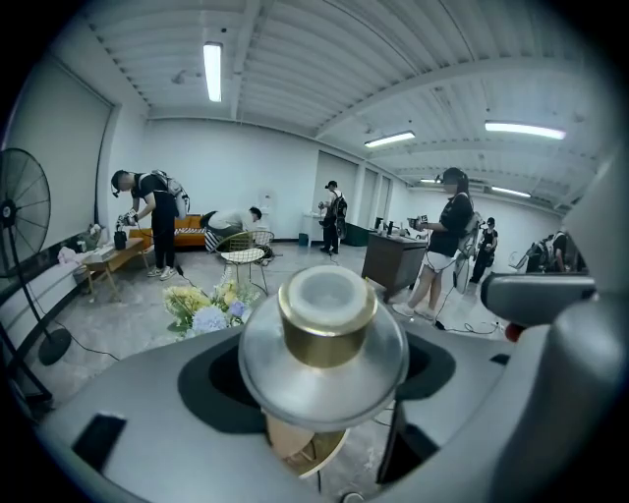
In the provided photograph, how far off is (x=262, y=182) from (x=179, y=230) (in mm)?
2005

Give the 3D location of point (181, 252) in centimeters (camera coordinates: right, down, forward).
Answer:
(-246.1, 2.1, 215.8)

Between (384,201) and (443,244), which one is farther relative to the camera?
(384,201)

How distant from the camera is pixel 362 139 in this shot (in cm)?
318.5

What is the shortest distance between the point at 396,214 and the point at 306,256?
481.2 cm

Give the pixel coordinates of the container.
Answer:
(326, 332)

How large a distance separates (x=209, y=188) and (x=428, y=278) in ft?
12.84

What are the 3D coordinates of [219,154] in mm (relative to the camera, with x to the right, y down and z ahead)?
(-2016, -2024, 2445)

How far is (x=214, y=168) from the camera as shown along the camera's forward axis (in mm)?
2489

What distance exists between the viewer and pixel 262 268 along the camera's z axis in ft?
6.99

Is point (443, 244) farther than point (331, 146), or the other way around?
point (331, 146)

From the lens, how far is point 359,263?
2.91 metres

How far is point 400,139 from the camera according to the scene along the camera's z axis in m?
2.21

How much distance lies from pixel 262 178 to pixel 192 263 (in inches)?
90.53

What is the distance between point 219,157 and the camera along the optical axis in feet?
8.08

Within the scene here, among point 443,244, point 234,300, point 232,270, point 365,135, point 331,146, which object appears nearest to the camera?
point 234,300

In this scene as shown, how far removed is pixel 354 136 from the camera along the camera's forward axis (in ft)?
10.03

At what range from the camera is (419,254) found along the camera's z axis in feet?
5.62
